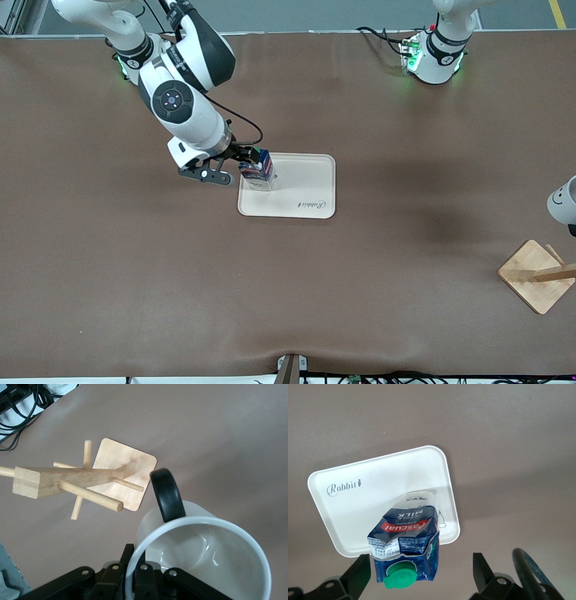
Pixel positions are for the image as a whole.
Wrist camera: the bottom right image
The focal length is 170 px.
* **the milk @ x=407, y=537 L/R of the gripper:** Left
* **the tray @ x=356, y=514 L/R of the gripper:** Left
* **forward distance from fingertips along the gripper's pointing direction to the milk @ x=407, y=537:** 9 mm
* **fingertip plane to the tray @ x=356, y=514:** 237 mm
